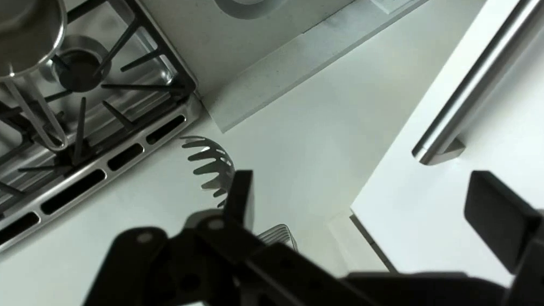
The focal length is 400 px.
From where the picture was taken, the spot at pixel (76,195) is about 31.6 inches away.
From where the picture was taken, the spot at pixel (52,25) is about 18.6 inches away.
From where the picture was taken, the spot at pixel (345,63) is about 32.6 inches away.
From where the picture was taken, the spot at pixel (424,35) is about 31.9 inches away.
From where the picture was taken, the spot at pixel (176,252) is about 4.4 inches away.
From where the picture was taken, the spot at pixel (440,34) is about 31.6 inches away.
